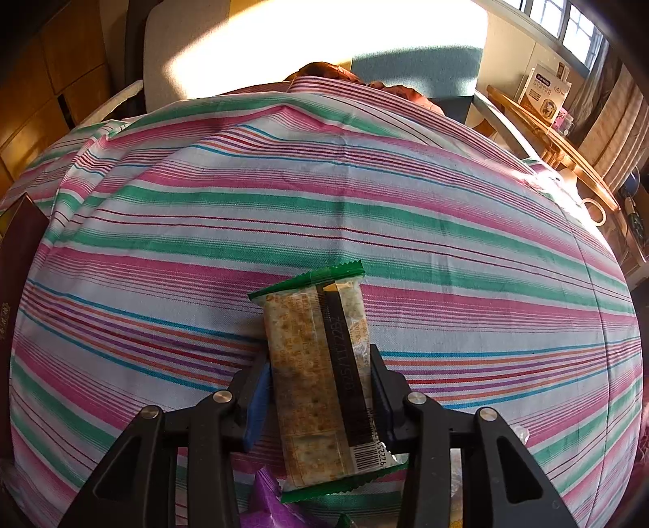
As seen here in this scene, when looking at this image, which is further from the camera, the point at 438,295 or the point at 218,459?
the point at 438,295

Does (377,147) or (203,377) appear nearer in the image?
(203,377)

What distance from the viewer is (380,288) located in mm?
143

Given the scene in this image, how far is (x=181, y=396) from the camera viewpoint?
0.105 metres

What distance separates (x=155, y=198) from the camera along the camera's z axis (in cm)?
16.3

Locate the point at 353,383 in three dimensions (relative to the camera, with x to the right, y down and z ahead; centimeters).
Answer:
(1.4, 4.0, 9.4)

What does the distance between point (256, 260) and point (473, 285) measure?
0.475 ft

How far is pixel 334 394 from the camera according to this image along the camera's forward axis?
0.303 feet

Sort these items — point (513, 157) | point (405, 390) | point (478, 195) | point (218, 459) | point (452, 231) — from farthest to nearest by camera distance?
point (513, 157)
point (478, 195)
point (452, 231)
point (405, 390)
point (218, 459)

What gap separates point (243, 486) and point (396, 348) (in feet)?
0.356

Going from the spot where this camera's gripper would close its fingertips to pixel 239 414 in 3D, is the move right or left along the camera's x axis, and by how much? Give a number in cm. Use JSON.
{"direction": "left", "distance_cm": 2.7}

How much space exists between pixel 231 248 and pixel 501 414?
202 millimetres

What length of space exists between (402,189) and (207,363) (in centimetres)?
18.6

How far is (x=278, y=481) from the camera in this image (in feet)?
0.299

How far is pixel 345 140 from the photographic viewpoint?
0.209 m

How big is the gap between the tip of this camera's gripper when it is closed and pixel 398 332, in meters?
0.044

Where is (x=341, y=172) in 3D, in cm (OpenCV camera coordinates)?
(1.8, -9.0, 18.7)

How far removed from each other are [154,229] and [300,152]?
136 mm

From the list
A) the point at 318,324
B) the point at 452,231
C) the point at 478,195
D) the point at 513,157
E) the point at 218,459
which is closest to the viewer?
the point at 218,459

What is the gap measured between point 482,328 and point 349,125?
22.2cm

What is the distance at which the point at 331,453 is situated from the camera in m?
0.080

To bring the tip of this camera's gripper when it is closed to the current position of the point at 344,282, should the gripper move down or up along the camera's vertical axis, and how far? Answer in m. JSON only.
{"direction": "up", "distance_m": 0.037}

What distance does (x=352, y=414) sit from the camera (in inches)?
3.45

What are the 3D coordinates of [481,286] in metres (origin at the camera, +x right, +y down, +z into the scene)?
(0.115, 0.002, 0.149)

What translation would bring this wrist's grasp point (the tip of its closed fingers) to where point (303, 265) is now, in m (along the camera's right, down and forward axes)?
(-0.010, -0.047, 0.017)

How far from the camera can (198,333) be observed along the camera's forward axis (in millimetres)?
122

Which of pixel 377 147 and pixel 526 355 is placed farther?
pixel 377 147
